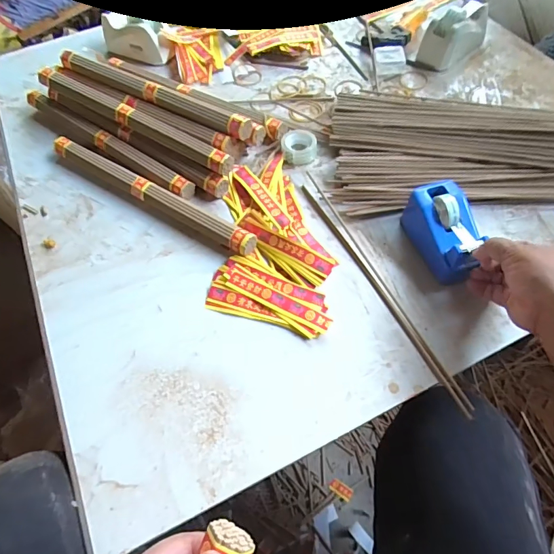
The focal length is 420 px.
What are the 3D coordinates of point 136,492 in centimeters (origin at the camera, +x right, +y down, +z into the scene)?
(-11.9, 18.3, 35.5)

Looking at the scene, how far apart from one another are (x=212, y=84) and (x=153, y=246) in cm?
30.9

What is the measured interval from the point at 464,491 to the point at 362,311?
193 millimetres

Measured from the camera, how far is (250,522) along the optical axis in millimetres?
713

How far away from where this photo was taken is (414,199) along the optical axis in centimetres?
44.9

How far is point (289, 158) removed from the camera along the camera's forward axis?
0.54 meters

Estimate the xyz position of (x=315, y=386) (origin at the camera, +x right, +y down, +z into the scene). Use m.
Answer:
(0.036, 0.104, 0.394)

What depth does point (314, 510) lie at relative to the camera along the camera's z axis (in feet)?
2.34

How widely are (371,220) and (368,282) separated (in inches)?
3.41

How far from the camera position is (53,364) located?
417 millimetres

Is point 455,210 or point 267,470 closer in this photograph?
point 267,470

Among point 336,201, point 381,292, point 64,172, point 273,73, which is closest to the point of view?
point 381,292

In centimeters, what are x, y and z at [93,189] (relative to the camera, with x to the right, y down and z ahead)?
(-23.7, -11.3, 53.9)

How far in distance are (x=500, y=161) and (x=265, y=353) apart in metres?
0.38

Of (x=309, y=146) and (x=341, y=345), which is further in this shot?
(x=309, y=146)

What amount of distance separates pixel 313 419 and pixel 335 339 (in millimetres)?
82

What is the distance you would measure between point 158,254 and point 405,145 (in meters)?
0.34

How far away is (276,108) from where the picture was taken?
1.980 feet

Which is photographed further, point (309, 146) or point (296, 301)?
point (309, 146)

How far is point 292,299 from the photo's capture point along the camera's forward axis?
17.12 inches

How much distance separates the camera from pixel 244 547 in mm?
213

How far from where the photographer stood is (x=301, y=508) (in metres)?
0.72

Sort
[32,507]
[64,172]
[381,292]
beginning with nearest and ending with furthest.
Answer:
1. [32,507]
2. [381,292]
3. [64,172]
